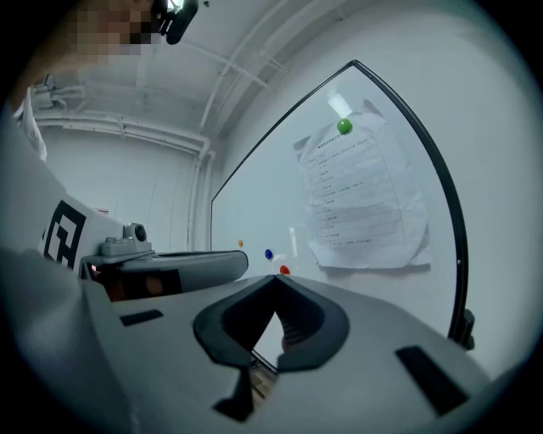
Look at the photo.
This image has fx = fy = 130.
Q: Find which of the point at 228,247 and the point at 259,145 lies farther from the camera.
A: I think the point at 228,247.
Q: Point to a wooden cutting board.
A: I can't tell, because I don't see any wooden cutting board.
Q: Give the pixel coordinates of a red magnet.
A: 284,270
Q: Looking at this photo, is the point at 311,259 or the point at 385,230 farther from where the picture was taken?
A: I think the point at 311,259.
